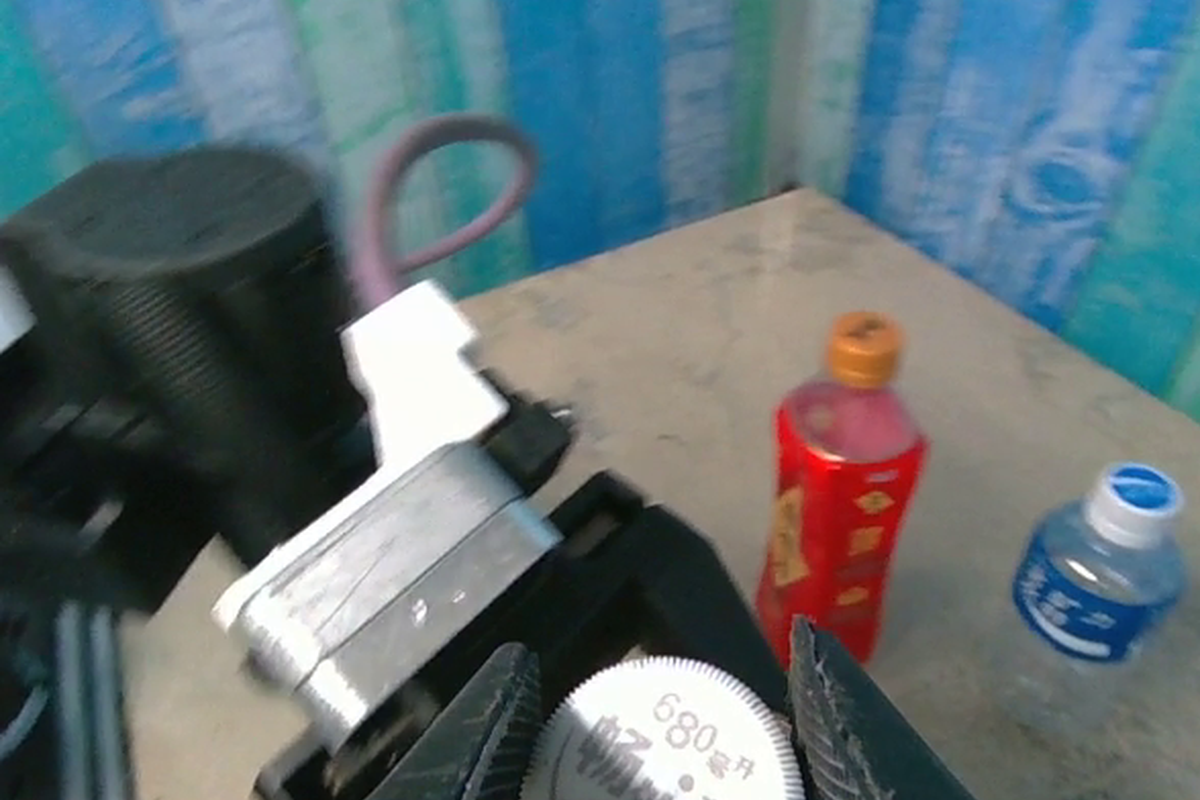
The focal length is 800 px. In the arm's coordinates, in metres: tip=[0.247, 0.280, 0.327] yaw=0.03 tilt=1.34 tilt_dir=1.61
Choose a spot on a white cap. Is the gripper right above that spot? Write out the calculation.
White cap: pixel (664, 786)
Where the gripper would land: (665, 678)
Error right in the image ~ 0.001 m
Error up in the image ~ -0.014 m
Image right, in the arm's axes = (cos(yaw), sin(yaw)) = (cos(0.03), sin(0.03)) = (1.000, 0.030)
Image up, in the arm's axes = (-sin(yaw), cos(yaw)) = (-0.030, 1.000)
Move = error right * image right + error up * image up = 0.001 * (1.000, 0.030) + (-0.014) * (-0.030, 1.000) = (0.001, -0.014) m
New position = tip + move = (0.247, 0.280) + (0.001, -0.014) = (0.248, 0.266) m
Length of the move = sqrt(0.001**2 + (-0.014)**2) = 0.014 m
Lined up (within 0.02 m)? 0.014 < 0.02, so yes
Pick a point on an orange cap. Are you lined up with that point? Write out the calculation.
Orange cap: pixel (864, 337)
Where the gripper would land: (665, 678)
Error right in the image ~ 0.076 m
Error up in the image ~ 0.207 m
Image right, in the arm's axes = (cos(yaw), sin(yaw)) = (cos(0.03), sin(0.03)) = (1.000, 0.030)
Image up, in the arm's axes = (-sin(yaw), cos(yaw)) = (-0.030, 1.000)
Move = error right * image right + error up * image up = 0.076 * (1.000, 0.030) + 0.207 * (-0.030, 1.000) = (0.070, 0.209) m
New position = tip + move = (0.247, 0.280) + (0.070, 0.209) = (0.317, 0.489) m
Length of the move = sqrt(0.070**2 + 0.209**2) = 0.220 m
Lined up (within 0.02 m)? 0.220 >= 0.02, so no
